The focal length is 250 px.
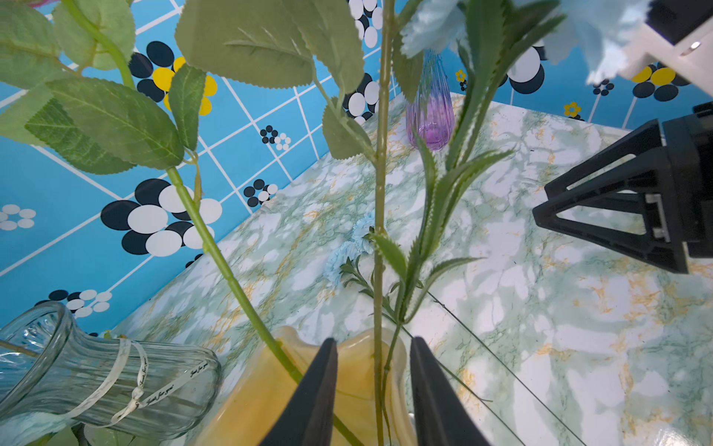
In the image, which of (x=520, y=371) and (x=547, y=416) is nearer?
(x=547, y=416)

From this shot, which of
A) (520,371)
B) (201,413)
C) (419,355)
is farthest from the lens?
(201,413)

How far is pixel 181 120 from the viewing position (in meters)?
0.133

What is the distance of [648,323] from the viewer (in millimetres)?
283

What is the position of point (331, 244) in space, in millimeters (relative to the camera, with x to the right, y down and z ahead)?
(-69, 62, 474)

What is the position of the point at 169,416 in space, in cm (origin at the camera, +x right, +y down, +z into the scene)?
(-24.7, 24.0, 30.9)

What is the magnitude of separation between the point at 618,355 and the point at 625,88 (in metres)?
0.466

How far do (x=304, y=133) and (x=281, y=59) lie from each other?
1.701 feet

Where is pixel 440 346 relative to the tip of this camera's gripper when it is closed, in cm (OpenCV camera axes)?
(9.4, 11.6, 23.0)

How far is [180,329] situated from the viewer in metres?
0.445

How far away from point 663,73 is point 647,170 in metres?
0.496

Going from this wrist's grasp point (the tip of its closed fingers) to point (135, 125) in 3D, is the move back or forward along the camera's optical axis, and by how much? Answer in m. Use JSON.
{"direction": "forward", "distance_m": 0.027}

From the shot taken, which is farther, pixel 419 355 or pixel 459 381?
pixel 459 381

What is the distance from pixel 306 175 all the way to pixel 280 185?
69 mm

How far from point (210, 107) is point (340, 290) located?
15.53 inches

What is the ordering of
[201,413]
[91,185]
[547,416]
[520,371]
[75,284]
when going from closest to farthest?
[547,416], [520,371], [201,413], [91,185], [75,284]

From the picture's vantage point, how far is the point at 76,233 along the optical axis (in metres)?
0.410

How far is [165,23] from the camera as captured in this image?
1.232 feet

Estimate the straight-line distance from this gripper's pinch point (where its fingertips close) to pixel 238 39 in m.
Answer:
0.134

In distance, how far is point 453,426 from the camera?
58mm

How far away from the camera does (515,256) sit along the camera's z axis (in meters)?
0.368

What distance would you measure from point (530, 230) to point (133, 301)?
29.56 inches

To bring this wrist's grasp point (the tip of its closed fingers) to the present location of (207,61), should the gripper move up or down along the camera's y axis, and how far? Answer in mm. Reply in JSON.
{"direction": "up", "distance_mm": 115}

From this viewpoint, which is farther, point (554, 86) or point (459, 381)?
point (554, 86)

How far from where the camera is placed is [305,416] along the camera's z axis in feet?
0.198

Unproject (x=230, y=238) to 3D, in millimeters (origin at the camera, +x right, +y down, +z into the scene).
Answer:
(-311, 61, 560)

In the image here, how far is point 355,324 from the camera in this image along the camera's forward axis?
372 millimetres
